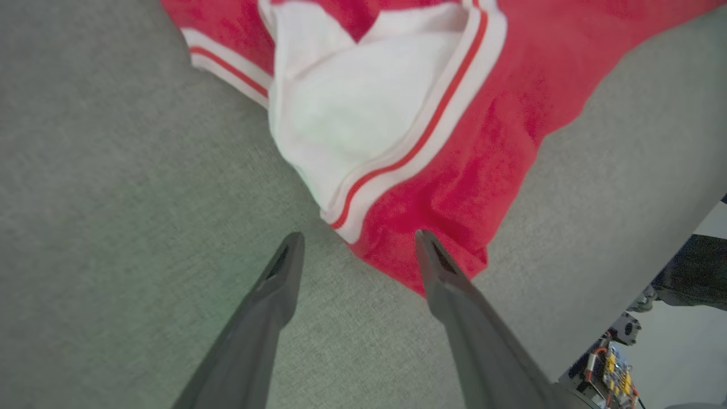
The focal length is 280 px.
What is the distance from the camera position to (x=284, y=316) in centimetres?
8.0

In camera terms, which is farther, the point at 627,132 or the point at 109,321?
the point at 627,132

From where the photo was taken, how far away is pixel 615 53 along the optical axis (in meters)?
0.214

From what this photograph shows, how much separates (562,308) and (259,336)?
25.2 centimetres

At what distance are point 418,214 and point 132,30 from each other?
0.542ft

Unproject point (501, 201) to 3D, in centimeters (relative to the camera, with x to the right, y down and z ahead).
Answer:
(7.9, 0.4, 15.8)

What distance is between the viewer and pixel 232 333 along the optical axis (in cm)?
6.4

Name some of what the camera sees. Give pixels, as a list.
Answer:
- white sleeve (351, 107)

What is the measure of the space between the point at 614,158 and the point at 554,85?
10.4 cm

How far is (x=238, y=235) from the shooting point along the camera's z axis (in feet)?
0.451

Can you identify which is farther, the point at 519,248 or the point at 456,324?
the point at 519,248

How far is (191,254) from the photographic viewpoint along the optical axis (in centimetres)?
13.2

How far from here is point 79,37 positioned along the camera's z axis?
121mm

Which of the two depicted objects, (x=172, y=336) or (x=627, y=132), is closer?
(x=172, y=336)

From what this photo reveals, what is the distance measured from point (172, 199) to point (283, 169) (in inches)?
2.09

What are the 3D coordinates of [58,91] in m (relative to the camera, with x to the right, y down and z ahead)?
(-0.138, -0.046, 0.119)

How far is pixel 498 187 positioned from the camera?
0.158m

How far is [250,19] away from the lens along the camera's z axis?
12.6 centimetres
